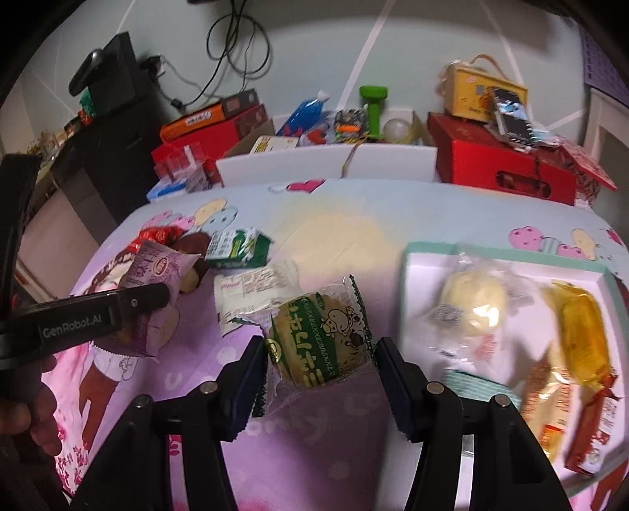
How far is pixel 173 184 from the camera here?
47.5 centimetres

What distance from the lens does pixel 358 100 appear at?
1.719 feet

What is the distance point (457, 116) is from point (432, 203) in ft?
1.29

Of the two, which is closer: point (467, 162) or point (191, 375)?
point (191, 375)

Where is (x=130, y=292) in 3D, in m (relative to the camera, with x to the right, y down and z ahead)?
(-0.122, 0.010, 0.122)

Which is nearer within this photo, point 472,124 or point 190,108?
point 472,124

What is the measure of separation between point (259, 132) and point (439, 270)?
58.8 centimetres

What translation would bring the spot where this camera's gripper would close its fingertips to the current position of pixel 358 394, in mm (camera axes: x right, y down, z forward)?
(28, 48, 30)

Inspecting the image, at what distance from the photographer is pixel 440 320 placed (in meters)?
0.15

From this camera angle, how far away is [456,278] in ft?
0.54

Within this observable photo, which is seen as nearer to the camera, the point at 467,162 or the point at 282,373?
the point at 282,373

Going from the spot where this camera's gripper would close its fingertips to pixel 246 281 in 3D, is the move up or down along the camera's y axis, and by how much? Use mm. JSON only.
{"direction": "up", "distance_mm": 32}

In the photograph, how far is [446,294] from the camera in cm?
16.0

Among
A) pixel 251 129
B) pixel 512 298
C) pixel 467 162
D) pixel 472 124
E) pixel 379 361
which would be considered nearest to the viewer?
pixel 379 361

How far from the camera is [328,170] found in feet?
1.26

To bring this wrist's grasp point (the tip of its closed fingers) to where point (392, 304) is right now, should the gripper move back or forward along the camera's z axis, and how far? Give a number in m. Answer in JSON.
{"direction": "forward", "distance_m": 0.074}

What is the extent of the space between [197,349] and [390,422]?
0.18 meters

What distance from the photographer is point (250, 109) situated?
0.53 metres

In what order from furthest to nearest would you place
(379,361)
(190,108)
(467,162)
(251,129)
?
(190,108) → (251,129) → (467,162) → (379,361)

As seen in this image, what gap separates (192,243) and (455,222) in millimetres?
351

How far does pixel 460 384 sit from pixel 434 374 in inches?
1.27

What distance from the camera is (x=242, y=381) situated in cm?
7.8

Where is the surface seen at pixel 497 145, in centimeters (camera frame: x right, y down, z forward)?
(34.0, -25.1, 31.5)

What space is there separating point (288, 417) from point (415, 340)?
11.3 cm

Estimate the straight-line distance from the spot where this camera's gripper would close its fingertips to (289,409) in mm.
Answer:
71

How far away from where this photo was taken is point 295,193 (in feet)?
1.12

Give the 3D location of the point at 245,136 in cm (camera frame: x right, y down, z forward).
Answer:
(-18.3, -35.5, 51.5)
